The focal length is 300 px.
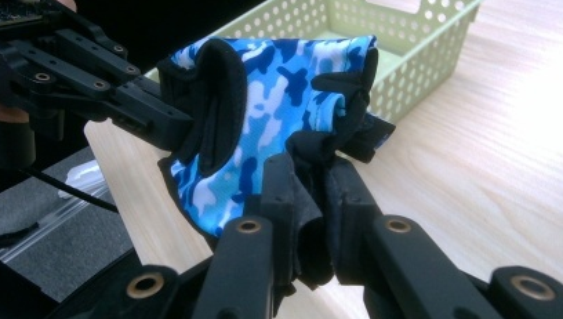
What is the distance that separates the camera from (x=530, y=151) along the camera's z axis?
0.840 ft

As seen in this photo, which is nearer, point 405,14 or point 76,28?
point 76,28

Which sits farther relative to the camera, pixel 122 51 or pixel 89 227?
pixel 89 227

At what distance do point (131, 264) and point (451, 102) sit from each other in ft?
1.606

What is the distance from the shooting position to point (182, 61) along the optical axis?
0.151 meters

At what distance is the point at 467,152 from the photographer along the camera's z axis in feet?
0.882

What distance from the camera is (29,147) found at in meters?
0.198

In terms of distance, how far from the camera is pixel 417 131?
0.968 feet

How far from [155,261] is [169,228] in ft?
0.107

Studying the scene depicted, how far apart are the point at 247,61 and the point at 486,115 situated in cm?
26.0

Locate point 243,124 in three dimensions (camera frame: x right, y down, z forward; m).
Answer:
(-0.017, -0.015, 0.131)

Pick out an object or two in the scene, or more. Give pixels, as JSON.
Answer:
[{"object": "glove", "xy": [275, 109]}]

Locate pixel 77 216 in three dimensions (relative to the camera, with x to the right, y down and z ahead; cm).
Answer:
(-85.4, 23.7, 123.7)

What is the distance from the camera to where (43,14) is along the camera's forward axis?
162 millimetres

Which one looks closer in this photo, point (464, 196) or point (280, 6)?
point (464, 196)

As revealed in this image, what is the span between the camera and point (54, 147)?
1.276 meters

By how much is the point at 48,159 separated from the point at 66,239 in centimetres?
37.7

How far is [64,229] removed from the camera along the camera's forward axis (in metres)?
1.209
